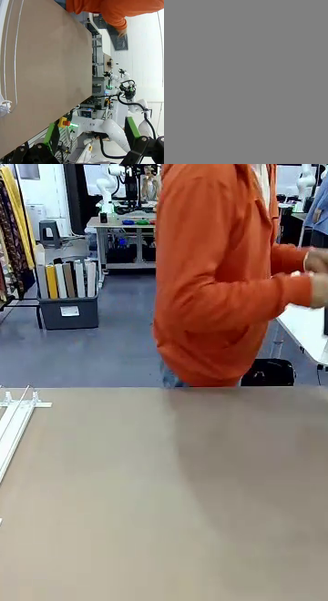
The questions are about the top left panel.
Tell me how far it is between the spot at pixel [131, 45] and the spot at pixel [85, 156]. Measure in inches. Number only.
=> 152.6
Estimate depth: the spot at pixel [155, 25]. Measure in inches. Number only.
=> 138.9
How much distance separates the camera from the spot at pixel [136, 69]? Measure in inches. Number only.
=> 155.4
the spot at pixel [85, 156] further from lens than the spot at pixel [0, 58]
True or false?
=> true
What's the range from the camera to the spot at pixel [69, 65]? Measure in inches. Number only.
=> 28.0
